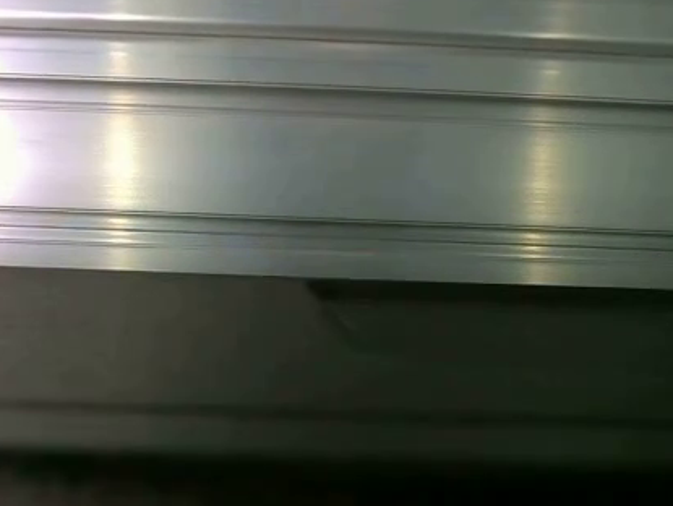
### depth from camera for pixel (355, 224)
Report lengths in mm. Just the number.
223

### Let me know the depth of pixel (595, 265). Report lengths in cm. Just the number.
23.3

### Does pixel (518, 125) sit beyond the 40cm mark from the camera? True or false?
False.

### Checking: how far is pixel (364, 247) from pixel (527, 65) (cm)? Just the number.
7.9

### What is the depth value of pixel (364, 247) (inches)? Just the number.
8.8

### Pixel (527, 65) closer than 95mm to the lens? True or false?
False.

